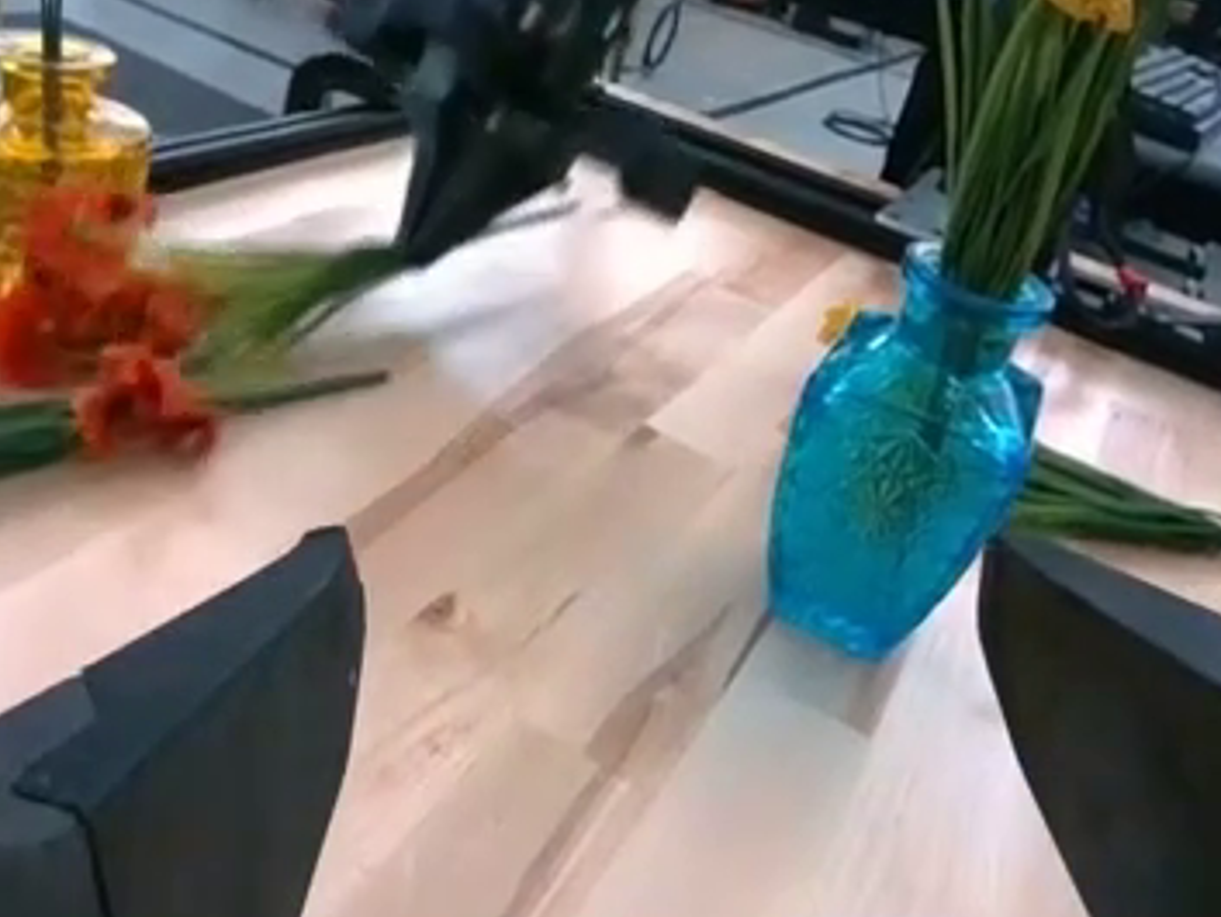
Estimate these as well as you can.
For someone facing the camera, would it be right to tell them the blue vase at x=907, y=444 is on their right compared to the yellow vase at x=8, y=150?
A) yes
B) no
=> B
From which side of the photo should a sideways-moving cover start so that the yellow vase at x=8, y=150 stays visible longer than the blue vase at x=907, y=444, left or right?
A) left
B) right
=> B
In OpenGL-style texture coordinates with v = 0 at the bottom of the image, which has the greater v, the yellow vase at x=8, y=150 or the blue vase at x=907, y=444?
A) the blue vase
B) the yellow vase
=> B
